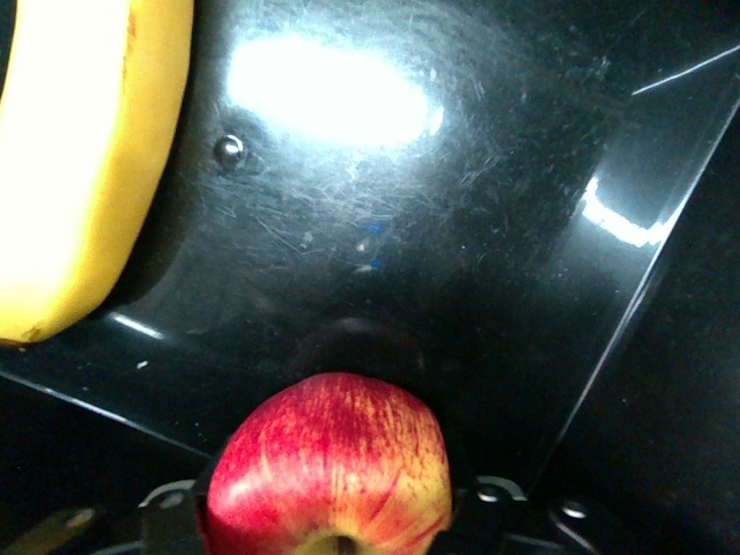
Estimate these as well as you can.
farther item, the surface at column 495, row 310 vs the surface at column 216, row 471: surface at column 495, row 310
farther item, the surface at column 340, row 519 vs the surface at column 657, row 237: surface at column 657, row 237
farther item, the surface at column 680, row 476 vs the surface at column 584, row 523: surface at column 680, row 476
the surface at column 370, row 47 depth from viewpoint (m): 0.14
